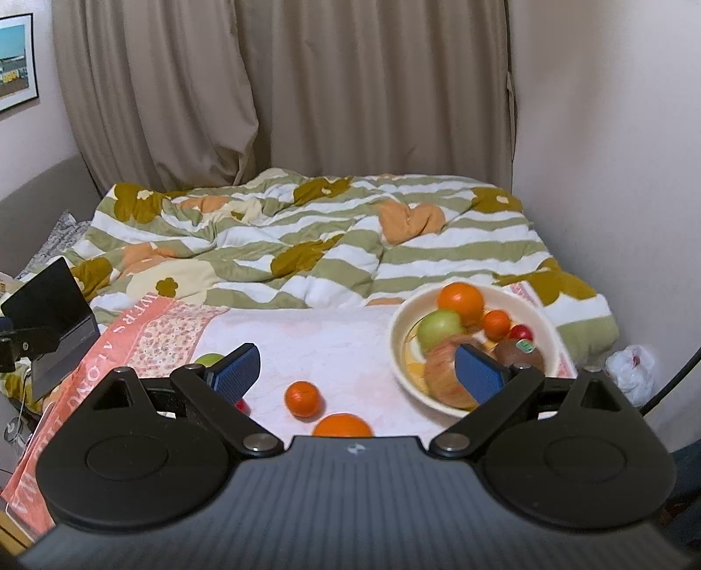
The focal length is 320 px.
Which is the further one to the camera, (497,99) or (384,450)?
(497,99)

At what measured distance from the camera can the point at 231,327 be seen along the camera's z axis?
427 millimetres

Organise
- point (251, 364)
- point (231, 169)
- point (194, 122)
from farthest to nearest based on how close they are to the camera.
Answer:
1. point (231, 169)
2. point (194, 122)
3. point (251, 364)

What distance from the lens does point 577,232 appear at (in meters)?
0.855

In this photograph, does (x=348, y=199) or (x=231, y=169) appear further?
(x=231, y=169)

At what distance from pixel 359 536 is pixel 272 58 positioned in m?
1.455

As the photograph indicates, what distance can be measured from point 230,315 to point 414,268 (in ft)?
1.637

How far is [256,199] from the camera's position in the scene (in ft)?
3.804

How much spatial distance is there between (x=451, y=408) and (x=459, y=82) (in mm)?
1371

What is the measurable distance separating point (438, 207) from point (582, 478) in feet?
3.302

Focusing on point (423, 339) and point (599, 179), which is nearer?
point (423, 339)

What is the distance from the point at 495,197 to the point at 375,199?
43.5 centimetres

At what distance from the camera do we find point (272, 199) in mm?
1160

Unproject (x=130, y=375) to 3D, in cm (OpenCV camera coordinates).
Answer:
(-6.5, 3.1, 7.5)

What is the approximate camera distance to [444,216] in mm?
971

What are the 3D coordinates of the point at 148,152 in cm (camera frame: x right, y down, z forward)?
(-100.6, -57.1, 129.1)

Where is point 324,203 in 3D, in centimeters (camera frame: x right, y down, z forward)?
(-10.6, -23.5, 114.6)

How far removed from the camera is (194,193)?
4.270ft

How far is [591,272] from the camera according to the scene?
2.619ft

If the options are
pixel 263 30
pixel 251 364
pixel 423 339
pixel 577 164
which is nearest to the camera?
pixel 251 364

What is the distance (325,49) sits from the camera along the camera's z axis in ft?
3.707

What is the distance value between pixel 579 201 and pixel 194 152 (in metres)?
1.514

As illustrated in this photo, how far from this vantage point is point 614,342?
0.470 meters
